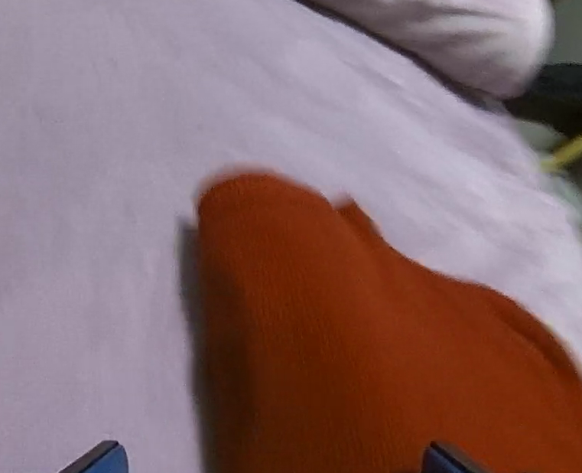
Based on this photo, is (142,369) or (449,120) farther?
(449,120)

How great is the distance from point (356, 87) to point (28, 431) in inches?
17.50

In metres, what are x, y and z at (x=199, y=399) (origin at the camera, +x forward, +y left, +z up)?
(0.195, 0.033, -0.058)

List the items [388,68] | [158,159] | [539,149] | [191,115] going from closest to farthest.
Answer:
[158,159] < [191,115] < [388,68] < [539,149]

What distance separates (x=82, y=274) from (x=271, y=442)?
0.318 feet

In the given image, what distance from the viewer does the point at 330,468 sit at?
149mm

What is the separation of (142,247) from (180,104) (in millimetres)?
124

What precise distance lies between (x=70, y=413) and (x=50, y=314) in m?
0.038

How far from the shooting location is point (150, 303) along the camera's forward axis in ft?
0.697

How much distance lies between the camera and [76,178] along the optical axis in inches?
9.25

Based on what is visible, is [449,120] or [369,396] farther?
[449,120]

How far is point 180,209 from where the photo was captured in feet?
0.859

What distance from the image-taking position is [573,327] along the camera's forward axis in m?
0.466

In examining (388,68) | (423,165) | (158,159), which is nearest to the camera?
(158,159)

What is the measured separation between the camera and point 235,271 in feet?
0.628

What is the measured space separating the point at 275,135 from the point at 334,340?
0.716 ft

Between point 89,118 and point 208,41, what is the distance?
0.168 m

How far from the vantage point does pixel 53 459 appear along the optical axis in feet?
0.486

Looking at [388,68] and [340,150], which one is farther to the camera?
[388,68]

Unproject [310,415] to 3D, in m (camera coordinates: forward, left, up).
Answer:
(0.158, -0.006, -0.051)

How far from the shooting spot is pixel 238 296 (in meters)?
0.186

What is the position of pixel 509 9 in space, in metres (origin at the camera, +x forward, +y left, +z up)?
(0.734, -0.312, 0.334)

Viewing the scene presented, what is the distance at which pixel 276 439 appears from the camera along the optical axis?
0.157 meters
